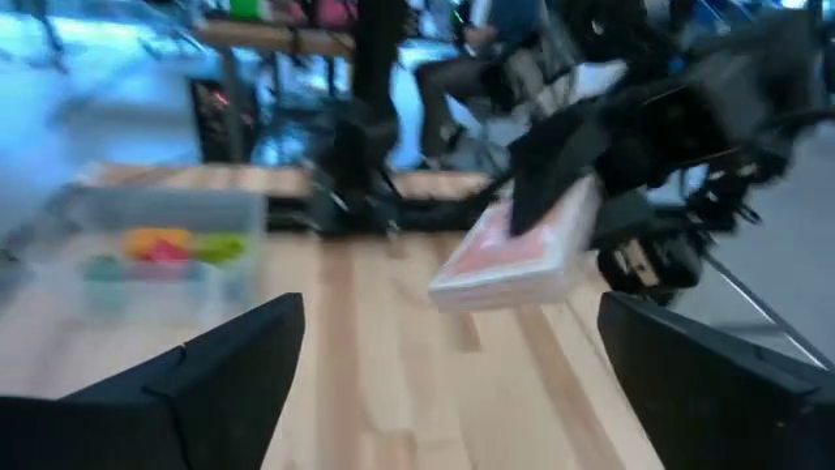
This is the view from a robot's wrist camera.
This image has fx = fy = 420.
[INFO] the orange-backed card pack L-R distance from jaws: Right 2.8 centimeters.
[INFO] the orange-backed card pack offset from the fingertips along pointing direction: 7.9 centimeters.
